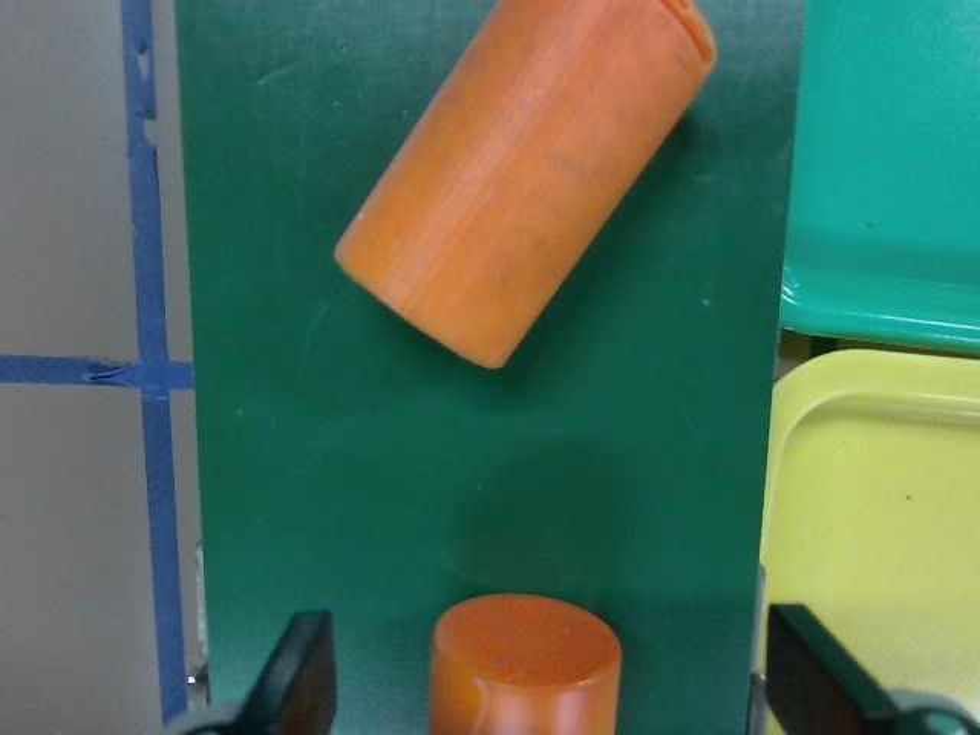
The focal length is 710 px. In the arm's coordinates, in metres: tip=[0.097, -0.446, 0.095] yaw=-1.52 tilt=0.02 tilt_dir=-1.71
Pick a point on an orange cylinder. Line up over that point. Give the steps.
Orange cylinder: pixel (567, 91)
Spot straight below the gripper: (535, 570)
Error right in the picture ~ 0.005 m
Error up in the picture ~ 0.112 m
Picture right, in the arm's axes = (cos(yaw), sin(yaw)) = (cos(-1.52), sin(-1.52)) = (0.051, -0.999)
Picture up, in the arm's axes = (-sin(yaw), cos(yaw)) = (0.999, 0.051)
Move = error right * picture right + error up * picture up = 0.005 * (0.051, -0.999) + 0.112 * (0.999, 0.051) = (0.112, 0.001) m
New position = tip + move = (0.097, -0.446) + (0.112, 0.001) = (0.209, -0.445) m
Distance to move = sqrt(0.112**2 + 0.001**2) = 0.112 m
Lined up already (within 0.02 m)? 0.112 >= 0.02, so no
